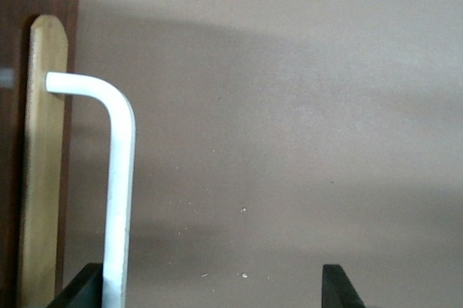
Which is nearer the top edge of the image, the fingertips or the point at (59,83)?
The point at (59,83) is nearer the top of the image than the fingertips.
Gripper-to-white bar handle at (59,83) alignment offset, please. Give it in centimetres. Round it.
Needs 6 centimeters to the left and 9 centimeters up to point at the white bar handle at (59,83).
